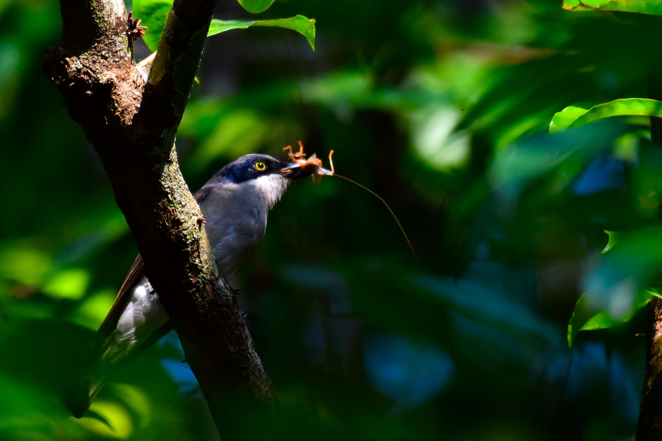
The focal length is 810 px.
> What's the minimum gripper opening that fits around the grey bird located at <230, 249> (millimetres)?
About 48mm
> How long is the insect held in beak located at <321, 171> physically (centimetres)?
About 9.5cm
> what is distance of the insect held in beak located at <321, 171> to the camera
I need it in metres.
About 0.421m
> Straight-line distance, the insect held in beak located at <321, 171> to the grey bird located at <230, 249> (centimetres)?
About 6.3cm
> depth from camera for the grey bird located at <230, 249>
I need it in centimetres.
About 40.9cm
